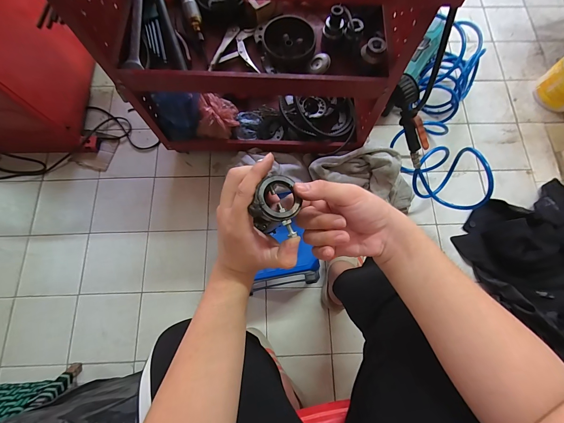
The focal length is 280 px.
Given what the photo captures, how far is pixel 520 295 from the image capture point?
2.751 feet

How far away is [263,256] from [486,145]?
1173 millimetres

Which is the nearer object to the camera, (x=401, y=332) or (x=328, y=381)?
(x=401, y=332)

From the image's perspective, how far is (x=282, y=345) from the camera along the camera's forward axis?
860 millimetres

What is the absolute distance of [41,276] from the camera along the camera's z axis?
93.7cm

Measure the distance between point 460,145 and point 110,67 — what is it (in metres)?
1.187

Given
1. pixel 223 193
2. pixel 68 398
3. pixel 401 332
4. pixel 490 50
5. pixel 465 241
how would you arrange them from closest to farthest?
pixel 223 193, pixel 401 332, pixel 68 398, pixel 465 241, pixel 490 50

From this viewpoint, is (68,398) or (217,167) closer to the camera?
(68,398)

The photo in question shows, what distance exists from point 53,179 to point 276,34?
963mm

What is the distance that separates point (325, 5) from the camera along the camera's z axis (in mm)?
768

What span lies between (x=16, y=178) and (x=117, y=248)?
0.527m

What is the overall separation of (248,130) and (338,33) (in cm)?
40.2

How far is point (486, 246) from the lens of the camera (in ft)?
3.063

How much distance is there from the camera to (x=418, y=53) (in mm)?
934

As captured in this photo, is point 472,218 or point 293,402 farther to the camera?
point 472,218

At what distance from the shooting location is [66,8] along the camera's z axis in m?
0.520

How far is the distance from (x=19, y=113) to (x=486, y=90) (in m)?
1.756

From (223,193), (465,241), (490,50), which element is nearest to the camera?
(223,193)

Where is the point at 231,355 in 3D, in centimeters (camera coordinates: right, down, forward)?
(-5.9, 16.8, 32.4)

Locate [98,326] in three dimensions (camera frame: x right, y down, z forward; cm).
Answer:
(-58.5, 36.7, 88.2)

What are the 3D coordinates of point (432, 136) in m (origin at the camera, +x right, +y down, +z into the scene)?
(0.577, -0.288, 1.063)

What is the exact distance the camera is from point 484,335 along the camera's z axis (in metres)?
0.278

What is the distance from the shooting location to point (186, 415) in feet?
0.914
